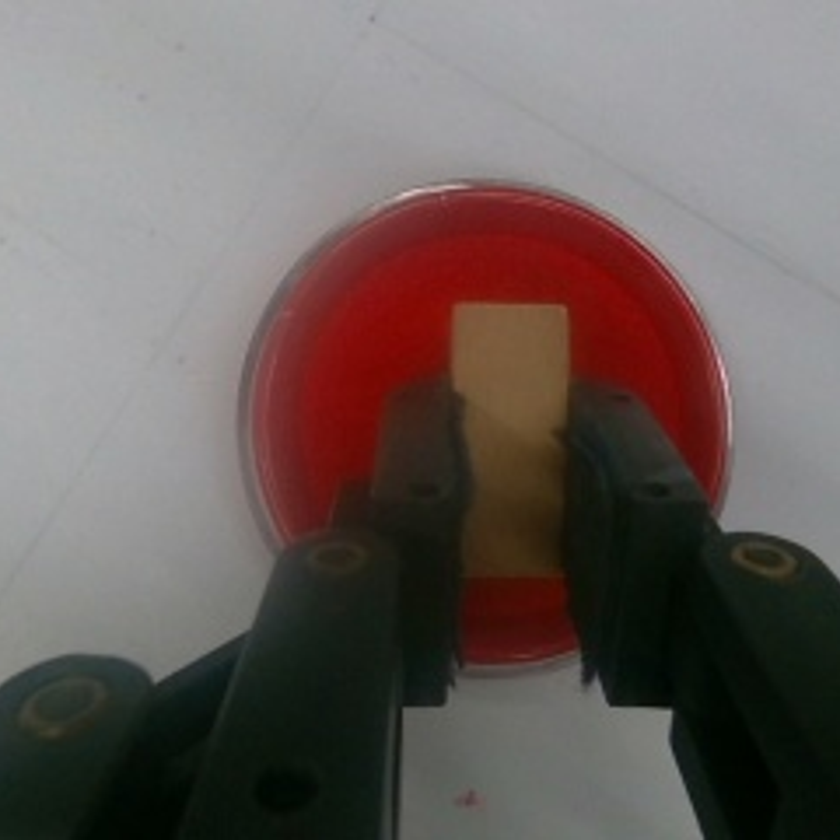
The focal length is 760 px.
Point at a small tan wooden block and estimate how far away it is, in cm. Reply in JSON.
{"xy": [509, 341], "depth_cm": 9.5}
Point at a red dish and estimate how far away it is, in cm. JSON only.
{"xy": [491, 243], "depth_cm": 12.7}
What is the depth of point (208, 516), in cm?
13.0
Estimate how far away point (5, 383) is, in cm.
12.9
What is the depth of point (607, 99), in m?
0.146
